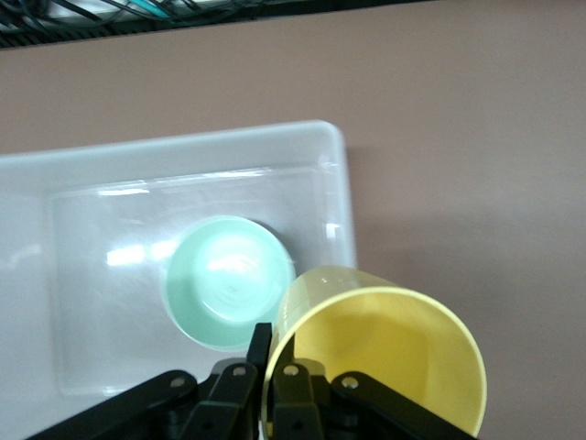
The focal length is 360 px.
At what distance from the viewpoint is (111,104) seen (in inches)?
14.83

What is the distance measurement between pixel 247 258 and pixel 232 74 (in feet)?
0.64

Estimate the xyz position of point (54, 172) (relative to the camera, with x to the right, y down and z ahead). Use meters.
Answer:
(-0.216, -0.046, 0.315)

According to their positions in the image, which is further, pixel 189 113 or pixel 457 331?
pixel 189 113

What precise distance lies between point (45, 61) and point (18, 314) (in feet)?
0.88

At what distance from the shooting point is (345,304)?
0.20 metres

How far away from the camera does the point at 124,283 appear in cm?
36.7

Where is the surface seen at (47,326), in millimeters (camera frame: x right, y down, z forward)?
(-257, 106, 364)

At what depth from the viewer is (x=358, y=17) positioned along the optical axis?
37.3 centimetres

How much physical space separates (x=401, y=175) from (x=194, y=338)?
0.855ft

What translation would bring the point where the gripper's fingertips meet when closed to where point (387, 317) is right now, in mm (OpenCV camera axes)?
(60, -12, 26)

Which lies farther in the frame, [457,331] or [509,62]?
[509,62]

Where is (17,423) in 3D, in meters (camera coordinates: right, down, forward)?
(-0.272, 0.194, 0.346)

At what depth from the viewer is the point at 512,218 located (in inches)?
14.09

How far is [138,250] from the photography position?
368 mm

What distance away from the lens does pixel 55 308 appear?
0.37 meters

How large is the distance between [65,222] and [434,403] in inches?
15.03

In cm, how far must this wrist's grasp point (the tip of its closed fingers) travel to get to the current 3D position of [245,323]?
20.5

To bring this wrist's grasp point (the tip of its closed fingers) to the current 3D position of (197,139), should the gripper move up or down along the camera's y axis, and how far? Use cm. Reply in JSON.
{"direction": "up", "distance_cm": 12.6}

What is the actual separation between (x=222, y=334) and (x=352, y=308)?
0.20 metres

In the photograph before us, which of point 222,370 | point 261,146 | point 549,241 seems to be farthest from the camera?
point 549,241

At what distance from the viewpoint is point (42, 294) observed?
363 mm

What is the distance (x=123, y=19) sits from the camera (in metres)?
0.40

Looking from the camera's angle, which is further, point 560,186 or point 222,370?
point 560,186

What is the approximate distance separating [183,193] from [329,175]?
0.15 meters

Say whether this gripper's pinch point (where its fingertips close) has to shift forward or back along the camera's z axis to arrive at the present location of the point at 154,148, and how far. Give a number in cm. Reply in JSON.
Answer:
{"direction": "forward", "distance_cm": 11.4}

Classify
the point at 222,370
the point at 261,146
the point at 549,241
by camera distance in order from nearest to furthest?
1. the point at 222,370
2. the point at 261,146
3. the point at 549,241
